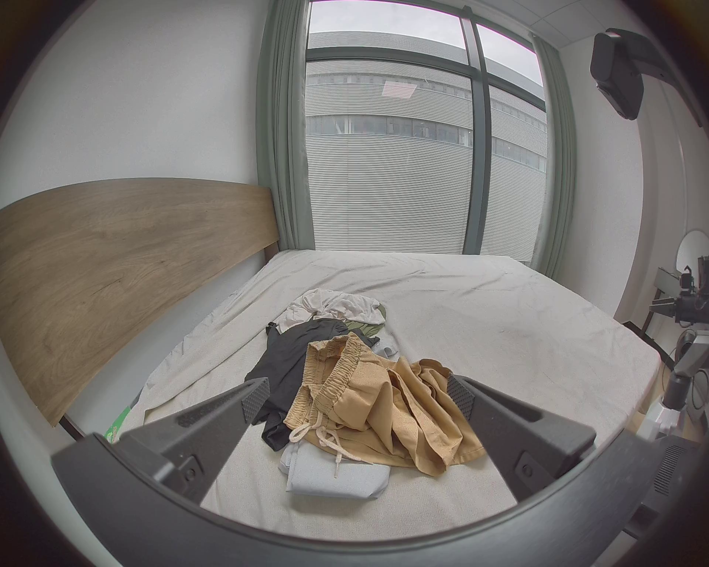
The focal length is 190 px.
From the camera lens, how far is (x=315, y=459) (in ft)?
0.679

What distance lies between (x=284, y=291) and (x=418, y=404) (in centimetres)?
65.5

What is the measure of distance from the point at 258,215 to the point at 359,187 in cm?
75.7

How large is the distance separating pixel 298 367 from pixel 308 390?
0.227 feet

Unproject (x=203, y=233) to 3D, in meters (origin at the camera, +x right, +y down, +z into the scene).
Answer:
(-0.567, -0.192, 0.594)

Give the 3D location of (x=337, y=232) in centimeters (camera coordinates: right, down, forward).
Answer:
(-12.9, -40.0, 145.9)

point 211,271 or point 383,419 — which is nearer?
point 383,419

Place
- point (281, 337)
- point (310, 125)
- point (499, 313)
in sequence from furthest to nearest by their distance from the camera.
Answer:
point (310, 125) → point (499, 313) → point (281, 337)

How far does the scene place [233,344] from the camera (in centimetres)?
46.6

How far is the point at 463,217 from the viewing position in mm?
1461

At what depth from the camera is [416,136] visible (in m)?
1.204

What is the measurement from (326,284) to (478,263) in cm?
108.5

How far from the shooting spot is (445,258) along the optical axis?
1277mm

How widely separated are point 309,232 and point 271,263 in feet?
1.318

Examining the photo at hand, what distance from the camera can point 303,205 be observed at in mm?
1251

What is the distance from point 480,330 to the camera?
539mm

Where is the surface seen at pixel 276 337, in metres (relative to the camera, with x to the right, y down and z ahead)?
(-0.203, 0.140, 0.472)

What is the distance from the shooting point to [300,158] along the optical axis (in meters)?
1.102

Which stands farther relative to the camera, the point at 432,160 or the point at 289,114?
the point at 432,160

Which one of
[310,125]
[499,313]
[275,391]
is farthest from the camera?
[310,125]

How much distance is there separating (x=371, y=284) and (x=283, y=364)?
0.553m

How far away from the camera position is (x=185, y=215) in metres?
0.499

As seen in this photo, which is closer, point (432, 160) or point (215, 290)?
point (215, 290)
